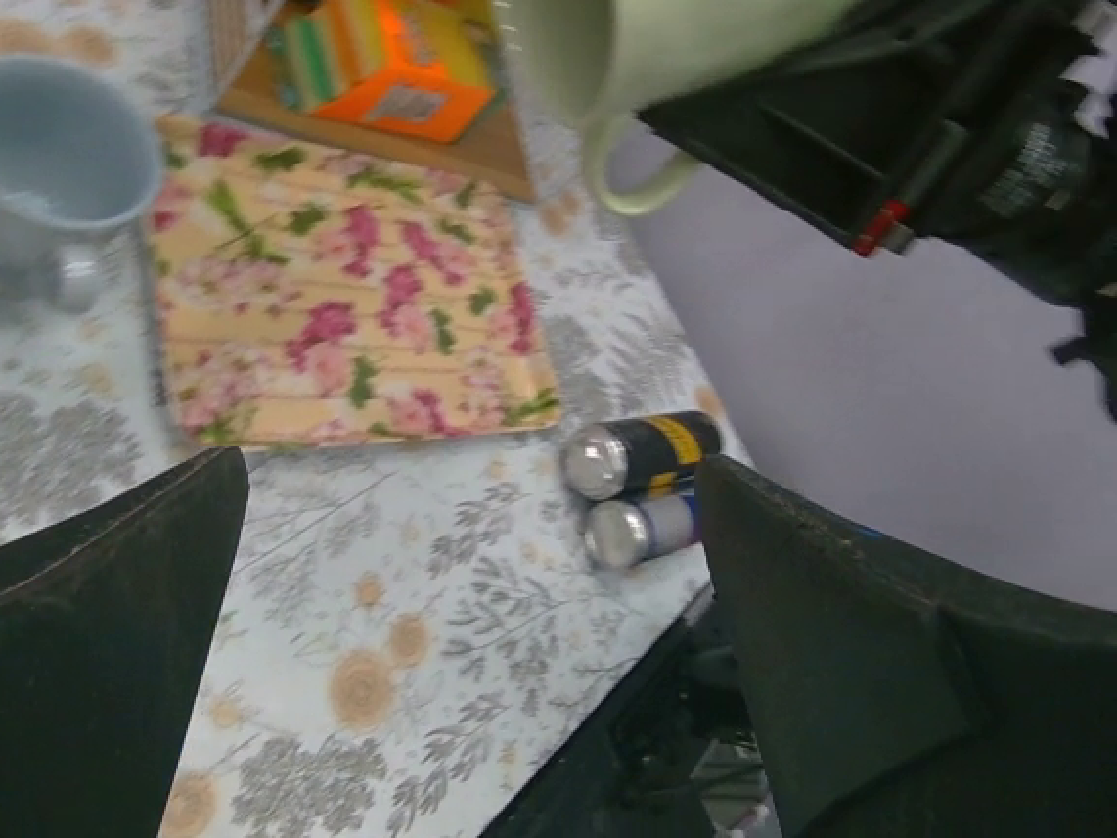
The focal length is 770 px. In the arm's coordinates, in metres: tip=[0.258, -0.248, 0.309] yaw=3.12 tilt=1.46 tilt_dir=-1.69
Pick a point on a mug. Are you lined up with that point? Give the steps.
Mug: pixel (53, 157)
Going straight down, the gripper lands at: (64, 673)
Gap right in the picture ≈ -0.080 m
Gap up in the picture ≈ 0.210 m
Picture right, in the arm's axes = (cos(yaw), sin(yaw)) = (cos(3.12), sin(3.12)) = (-1.000, 0.022)
Picture up, in the arm's axes = (-sin(yaw), cos(yaw)) = (-0.022, -1.000)
Move = gap right * picture right + gap up * picture up = -0.080 * (-1.000, 0.022) + 0.210 * (-0.022, -1.000) = (0.075, -0.212) m
Target = tip + move = (0.258, -0.248) + (0.075, -0.212) = (0.333, -0.460) m
Distance to move = sqrt(0.075^2 + (-0.212)^2) = 0.225 m
Lined up (within 0.02 m)? 0.225 >= 0.02, so no
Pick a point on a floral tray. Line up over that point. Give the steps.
Floral tray: pixel (345, 294)
Going straight down, the gripper lands at: (64, 673)
Gap right in the picture ≈ 0.106 m
Gap up in the picture ≈ 0.248 m
Picture right, in the arm's axes = (cos(yaw), sin(yaw)) = (cos(3.12), sin(3.12)) = (-1.000, 0.022)
Picture up, in the arm's axes = (-sin(yaw), cos(yaw)) = (-0.022, -1.000)
Move = gap right * picture right + gap up * picture up = 0.106 * (-1.000, 0.022) + 0.248 * (-0.022, -1.000) = (-0.111, -0.246) m
Target = tip + move = (0.258, -0.248) + (-0.111, -0.246) = (0.147, -0.494) m
Distance to move = sqrt((-0.111)^2 + (-0.246)^2) = 0.270 m
Already lined up (within 0.02 m)? 0.270 >= 0.02, so no
